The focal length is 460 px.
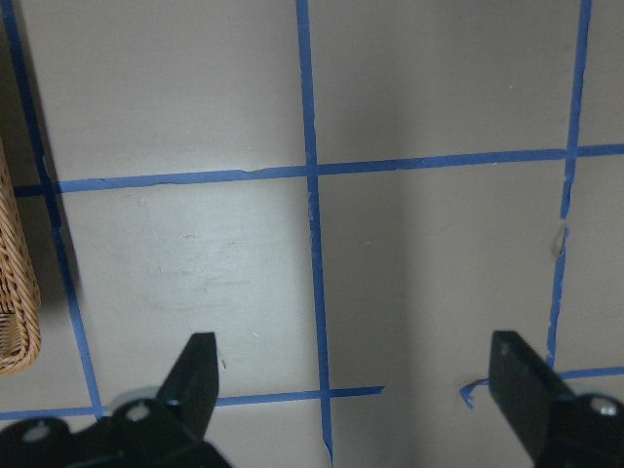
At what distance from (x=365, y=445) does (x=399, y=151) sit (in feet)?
1.047

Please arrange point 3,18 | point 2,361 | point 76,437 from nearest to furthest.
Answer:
point 76,437
point 3,18
point 2,361

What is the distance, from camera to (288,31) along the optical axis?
0.377m

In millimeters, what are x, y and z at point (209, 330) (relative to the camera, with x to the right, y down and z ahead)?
(-110, 97, 452)

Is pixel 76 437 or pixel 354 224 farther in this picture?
pixel 354 224

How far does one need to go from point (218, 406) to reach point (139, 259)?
0.175m

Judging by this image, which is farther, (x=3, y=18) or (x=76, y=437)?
(x=3, y=18)

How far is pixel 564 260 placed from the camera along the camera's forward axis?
446 millimetres

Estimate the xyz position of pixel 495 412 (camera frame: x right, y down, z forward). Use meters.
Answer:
(0.190, 0.196, 0.494)

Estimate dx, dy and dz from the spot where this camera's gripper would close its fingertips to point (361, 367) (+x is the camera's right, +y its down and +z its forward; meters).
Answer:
(0.031, 0.100, 0.312)

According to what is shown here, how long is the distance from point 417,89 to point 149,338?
0.346 metres

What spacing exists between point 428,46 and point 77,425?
508 mm

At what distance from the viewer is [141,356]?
45.7cm

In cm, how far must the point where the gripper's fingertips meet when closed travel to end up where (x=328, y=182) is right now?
26.9

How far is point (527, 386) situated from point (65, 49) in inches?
16.24

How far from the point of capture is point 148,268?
0.431 meters

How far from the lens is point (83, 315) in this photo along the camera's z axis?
1.449 ft

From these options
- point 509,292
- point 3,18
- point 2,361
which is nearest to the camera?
point 3,18

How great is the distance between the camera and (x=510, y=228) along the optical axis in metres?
0.434

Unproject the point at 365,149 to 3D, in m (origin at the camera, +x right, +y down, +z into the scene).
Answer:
(0.040, -0.074, 0.407)

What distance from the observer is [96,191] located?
408mm

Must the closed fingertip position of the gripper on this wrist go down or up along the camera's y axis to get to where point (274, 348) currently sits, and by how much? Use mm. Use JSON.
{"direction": "down", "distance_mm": 79}

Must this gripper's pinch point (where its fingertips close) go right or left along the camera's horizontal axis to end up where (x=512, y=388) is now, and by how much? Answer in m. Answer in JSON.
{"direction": "right", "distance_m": 0.043}

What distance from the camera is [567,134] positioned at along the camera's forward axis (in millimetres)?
410

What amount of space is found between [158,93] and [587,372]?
0.509m

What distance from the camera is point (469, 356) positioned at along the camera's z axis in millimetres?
472

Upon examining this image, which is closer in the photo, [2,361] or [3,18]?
[3,18]
